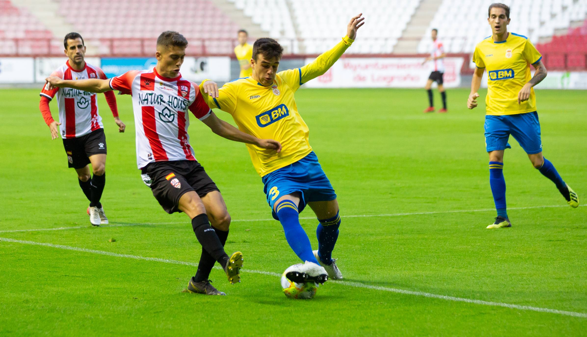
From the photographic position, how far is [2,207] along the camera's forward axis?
17.0 m

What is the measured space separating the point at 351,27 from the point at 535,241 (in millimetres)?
3253

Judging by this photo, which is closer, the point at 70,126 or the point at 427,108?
the point at 70,126

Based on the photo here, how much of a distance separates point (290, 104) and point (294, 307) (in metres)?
2.12

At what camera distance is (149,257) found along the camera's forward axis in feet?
39.7

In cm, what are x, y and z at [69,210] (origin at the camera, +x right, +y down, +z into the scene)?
(-261, 49, 1711)

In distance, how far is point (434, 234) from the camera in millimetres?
14055

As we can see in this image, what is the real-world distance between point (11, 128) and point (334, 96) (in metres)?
24.1

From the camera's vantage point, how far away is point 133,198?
1880cm

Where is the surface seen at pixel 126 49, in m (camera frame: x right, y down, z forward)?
(-8.58, -6.08, 75.37)

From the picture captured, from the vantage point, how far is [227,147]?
2856 cm

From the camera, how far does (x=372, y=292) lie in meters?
9.80

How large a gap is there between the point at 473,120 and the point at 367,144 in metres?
9.99

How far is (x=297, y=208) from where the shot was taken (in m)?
9.94

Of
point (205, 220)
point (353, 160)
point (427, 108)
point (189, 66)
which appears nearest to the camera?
point (205, 220)

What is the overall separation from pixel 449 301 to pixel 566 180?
1186 cm

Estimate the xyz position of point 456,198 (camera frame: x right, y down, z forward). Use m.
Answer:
(2.04, 0.37, 18.36)

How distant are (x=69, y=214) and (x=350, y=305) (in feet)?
26.1

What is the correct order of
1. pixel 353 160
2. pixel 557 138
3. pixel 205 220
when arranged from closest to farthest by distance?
1. pixel 205 220
2. pixel 353 160
3. pixel 557 138

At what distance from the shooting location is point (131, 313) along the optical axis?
8766 mm

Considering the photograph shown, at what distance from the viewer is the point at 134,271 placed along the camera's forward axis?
11016 millimetres

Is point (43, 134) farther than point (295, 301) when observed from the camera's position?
Yes

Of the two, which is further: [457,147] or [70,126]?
[457,147]
